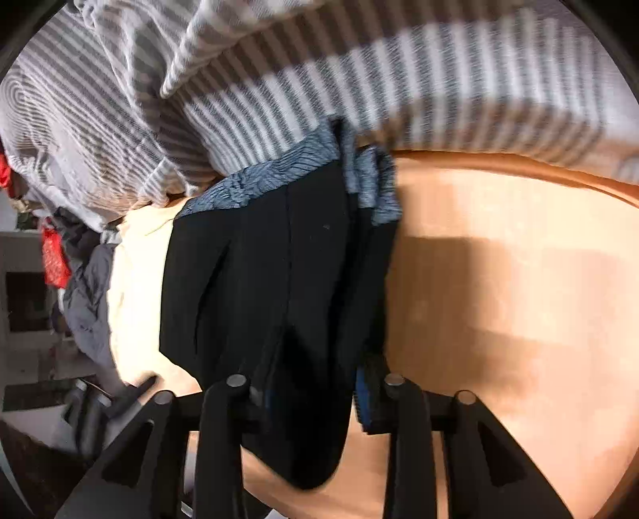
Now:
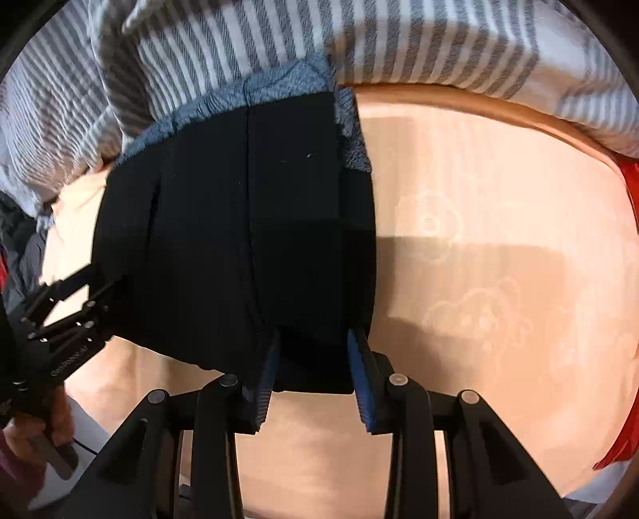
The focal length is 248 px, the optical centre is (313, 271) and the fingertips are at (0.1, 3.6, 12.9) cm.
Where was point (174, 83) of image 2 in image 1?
[231, 146]
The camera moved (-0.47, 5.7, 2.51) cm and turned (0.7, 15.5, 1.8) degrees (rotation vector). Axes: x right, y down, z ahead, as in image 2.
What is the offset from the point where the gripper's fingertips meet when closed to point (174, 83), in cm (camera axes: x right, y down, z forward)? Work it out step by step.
Match in image 1: (231, 146)
Lens distortion: too large to triangulate
Depth by eye ≈ 14.2 cm
Right of the camera ≈ -12.2 cm
Down from the camera ≈ -16.5 cm
From the fingertips = (right, down, depth) - fingertips = (-12.2, -16.5, 14.2) - (0.1, 3.6, 12.9) = (-12.3, -20.1, 1.3) cm
Between the fingers? no
